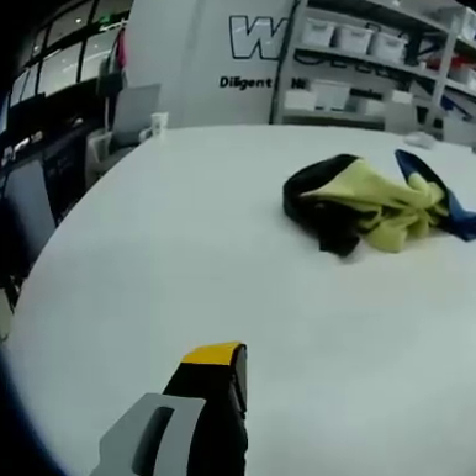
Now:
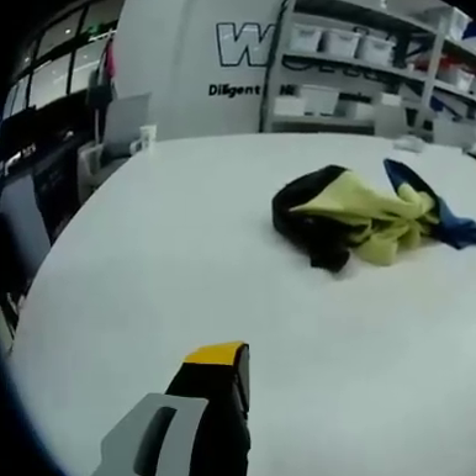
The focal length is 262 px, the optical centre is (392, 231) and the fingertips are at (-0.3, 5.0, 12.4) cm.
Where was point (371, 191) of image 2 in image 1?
[382, 179]
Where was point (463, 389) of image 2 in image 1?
[468, 380]
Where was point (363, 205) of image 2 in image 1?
[373, 192]
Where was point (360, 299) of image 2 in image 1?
[367, 287]
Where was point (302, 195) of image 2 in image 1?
[313, 181]
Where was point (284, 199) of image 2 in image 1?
[295, 185]
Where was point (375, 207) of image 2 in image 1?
[386, 194]
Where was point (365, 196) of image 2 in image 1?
[376, 184]
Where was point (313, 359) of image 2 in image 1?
[318, 343]
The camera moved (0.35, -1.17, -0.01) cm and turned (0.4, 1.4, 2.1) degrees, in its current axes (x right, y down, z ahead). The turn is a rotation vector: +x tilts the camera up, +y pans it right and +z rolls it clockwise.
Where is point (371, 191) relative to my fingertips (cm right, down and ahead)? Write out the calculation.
In image 1: (382, 179)
Lens distortion: small
With the camera's turn undone = (382, 179) rotated by (-0.4, -1.4, -2.1) degrees = (374, 181)
Shift in y = 181 − 191 = -10 px
Pixels from centre = 181 − 231 = -50 px
Depth = (focal length × move down − pixels from centre × move ahead) ÷ shift = (262 × (-1.17) − (-50) × (-0.01)) ÷ (-10) = (-306.54 − 0.5) ÷ (-10) = -307.04 ÷ (-10) = 30.7 cm
Right of the camera = (x − centre x) × depth ÷ focal length = (371 − 392) × 30.7 ÷ 262 = -2.5 cm
Down from the camera = (y − centre y) × depth ÷ focal length = (191 − 231) × 30.7 ÷ 262 = -4.7 cm
From the fingertips = (right, down, depth) − fingertips = (-2.5, -4.7, 30.7) − (-0.3, 5.0, 12.4) = (-2.2, -9.7, 18.3) cm
Between the fingers? no
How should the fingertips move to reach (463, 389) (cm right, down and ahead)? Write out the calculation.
In image 1: (468, 380)
Lens distortion: too large to triangulate
Depth by eye ≈ 18.3 cm
Right of the camera ≈ 5.9 cm
Down from the camera ≈ 13.1 cm
From the fingertips = (right, down, depth) − fingertips = (5.9, 13.1, 18.3) − (-0.3, 5.0, 12.4) = (6.2, 8.1, 5.9) cm
Between the fingers? no
